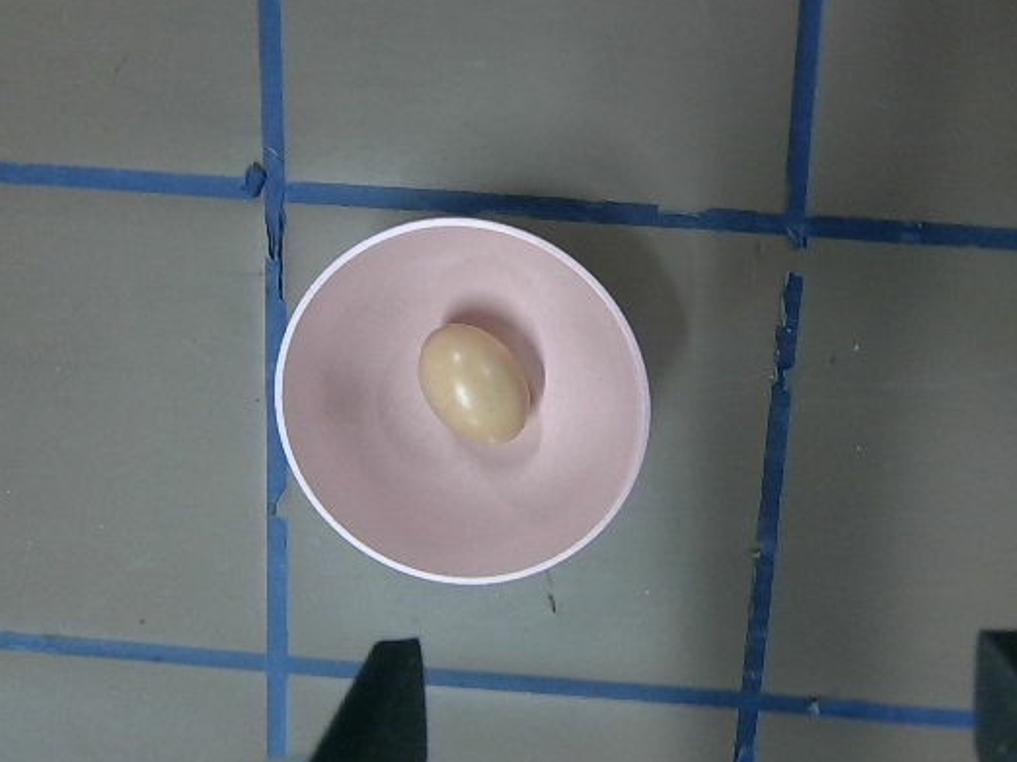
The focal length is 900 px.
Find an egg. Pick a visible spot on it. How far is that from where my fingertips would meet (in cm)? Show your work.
Where the fingertips would meet: pixel (692, 659), depth ≈ 16.0 cm
Egg: pixel (472, 381), depth ≈ 38.3 cm
Forward = object depth - fingertip depth = 38.3 - 16.0 = 22.3 cm
Right of the fingertips ≈ -7.7 cm
Down from the fingertips ≈ -3.7 cm
Straight-line distance = √(forward² + right² + down²) = √(22.3² + (-7.7)² + (-3.7)²) = 23.9 cm
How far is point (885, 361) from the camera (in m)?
0.409
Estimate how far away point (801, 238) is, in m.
0.400
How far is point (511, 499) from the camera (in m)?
0.410
